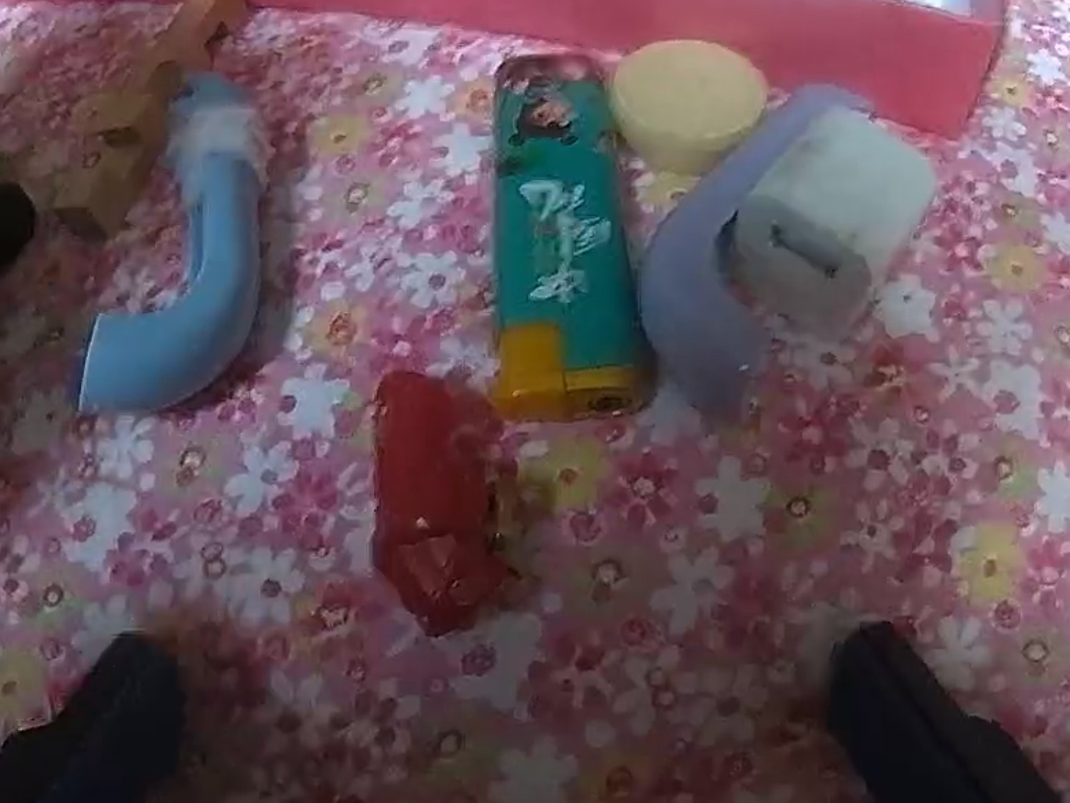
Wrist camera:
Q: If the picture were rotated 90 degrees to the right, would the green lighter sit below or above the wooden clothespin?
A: below
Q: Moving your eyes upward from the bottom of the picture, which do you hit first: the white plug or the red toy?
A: the red toy
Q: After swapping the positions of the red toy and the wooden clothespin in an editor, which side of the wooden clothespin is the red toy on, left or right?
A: left
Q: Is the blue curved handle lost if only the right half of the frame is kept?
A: yes
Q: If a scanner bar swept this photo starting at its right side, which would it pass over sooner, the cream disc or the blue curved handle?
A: the cream disc
